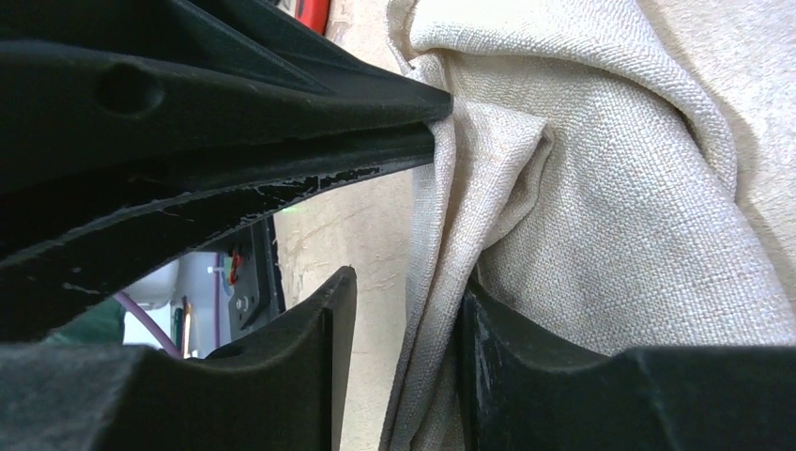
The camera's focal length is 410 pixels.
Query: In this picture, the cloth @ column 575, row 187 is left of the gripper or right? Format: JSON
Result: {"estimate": "right"}
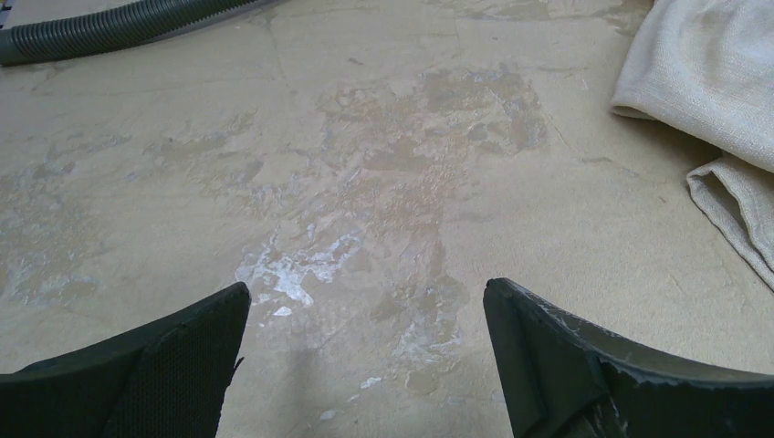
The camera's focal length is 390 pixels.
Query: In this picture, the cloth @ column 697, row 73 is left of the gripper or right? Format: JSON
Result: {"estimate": "right"}
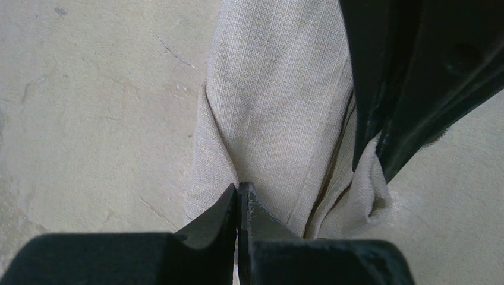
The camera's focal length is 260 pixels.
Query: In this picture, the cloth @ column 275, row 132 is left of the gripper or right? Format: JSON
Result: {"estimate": "right"}
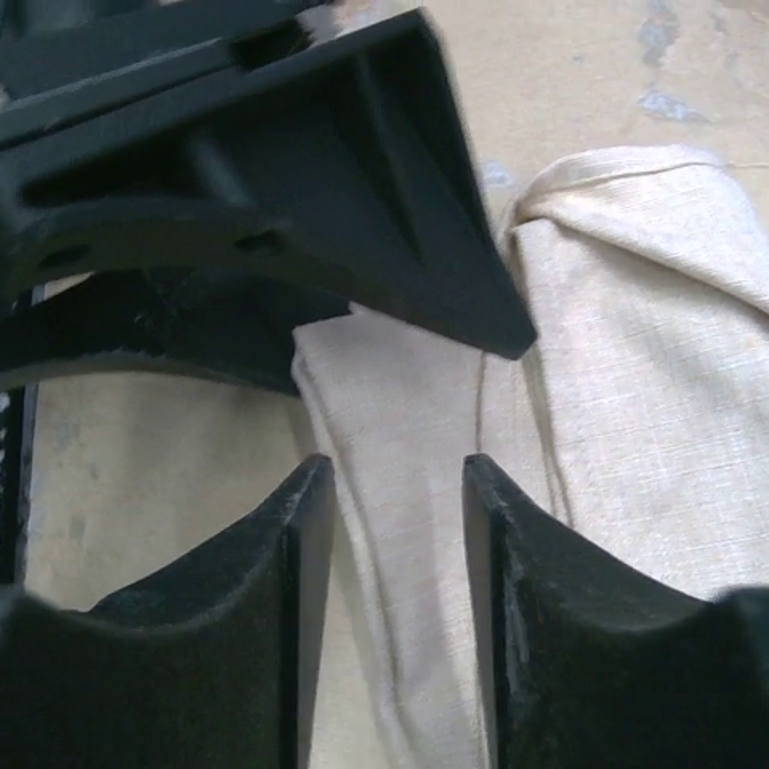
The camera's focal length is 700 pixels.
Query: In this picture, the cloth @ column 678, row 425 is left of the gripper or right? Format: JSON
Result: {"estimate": "right"}
